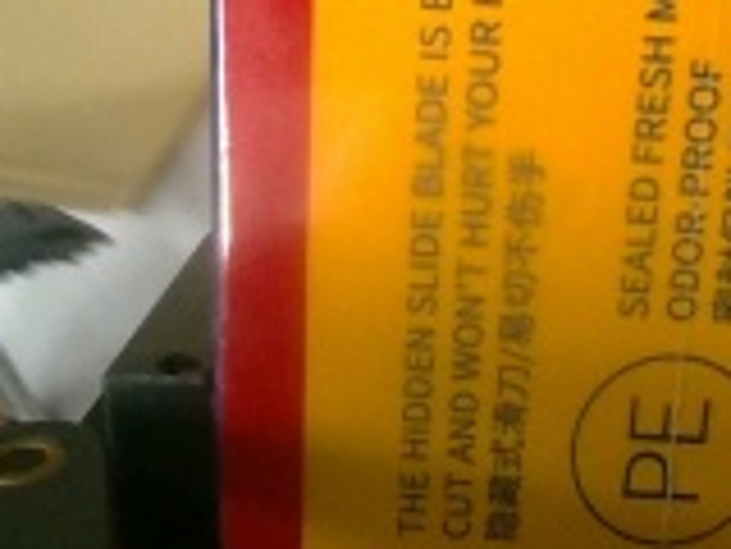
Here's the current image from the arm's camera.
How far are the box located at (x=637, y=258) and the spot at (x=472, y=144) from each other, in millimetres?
About 13 millimetres, straight-line.

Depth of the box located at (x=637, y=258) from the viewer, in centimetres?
Maybe 6.4 centimetres.

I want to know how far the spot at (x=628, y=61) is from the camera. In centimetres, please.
Approximately 6.0 centimetres.

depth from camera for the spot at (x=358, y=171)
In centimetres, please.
About 6.5 centimetres.

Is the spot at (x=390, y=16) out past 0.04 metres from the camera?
yes

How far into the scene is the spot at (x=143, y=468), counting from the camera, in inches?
The depth is 3.0 inches.

